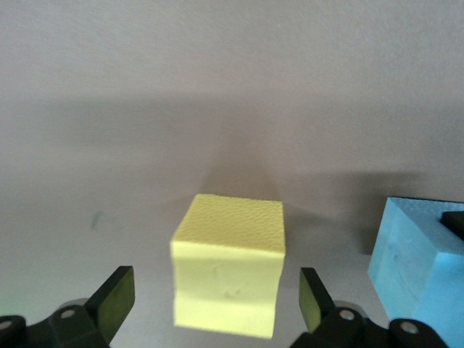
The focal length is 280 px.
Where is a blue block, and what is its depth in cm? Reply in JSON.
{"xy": [420, 268], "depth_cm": 13.3}
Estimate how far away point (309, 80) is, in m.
0.17
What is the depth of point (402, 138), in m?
0.17
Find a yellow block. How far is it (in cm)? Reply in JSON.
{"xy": [228, 264], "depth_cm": 14.7}
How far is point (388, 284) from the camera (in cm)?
16.3
